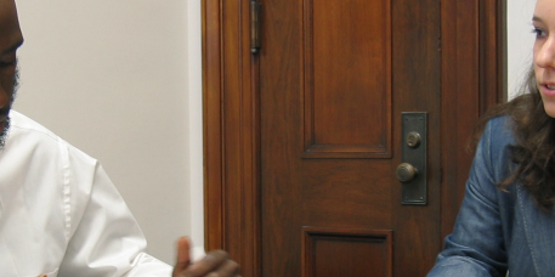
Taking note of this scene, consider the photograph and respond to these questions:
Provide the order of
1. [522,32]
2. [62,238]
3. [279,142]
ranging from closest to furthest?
1. [62,238]
2. [522,32]
3. [279,142]

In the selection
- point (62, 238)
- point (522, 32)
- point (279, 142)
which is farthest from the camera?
point (279, 142)

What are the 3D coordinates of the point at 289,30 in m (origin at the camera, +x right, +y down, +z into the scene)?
(0.04, -0.35, 2.84)

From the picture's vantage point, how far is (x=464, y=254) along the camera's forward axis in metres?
1.84

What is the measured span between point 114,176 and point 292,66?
2.21 ft

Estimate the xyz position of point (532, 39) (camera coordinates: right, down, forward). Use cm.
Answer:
(71, -28, 245)

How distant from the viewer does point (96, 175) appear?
5.62ft

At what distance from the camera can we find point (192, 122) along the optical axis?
311 centimetres

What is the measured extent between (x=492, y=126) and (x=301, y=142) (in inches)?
37.6

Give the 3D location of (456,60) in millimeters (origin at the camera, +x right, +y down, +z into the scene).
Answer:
(518, -228, 2553)

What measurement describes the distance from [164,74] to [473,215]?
1.44 metres

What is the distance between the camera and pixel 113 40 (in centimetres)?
282

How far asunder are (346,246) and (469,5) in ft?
2.74

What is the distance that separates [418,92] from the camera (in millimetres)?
2636

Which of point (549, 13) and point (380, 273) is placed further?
point (380, 273)

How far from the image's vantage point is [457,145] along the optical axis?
258 cm

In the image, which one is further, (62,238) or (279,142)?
(279,142)

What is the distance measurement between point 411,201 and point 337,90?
41 cm

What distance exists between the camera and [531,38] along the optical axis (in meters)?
2.44

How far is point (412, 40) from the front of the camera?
263 centimetres

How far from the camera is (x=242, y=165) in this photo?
2969 millimetres

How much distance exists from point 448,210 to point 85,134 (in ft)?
3.69

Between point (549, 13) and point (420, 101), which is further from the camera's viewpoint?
point (420, 101)
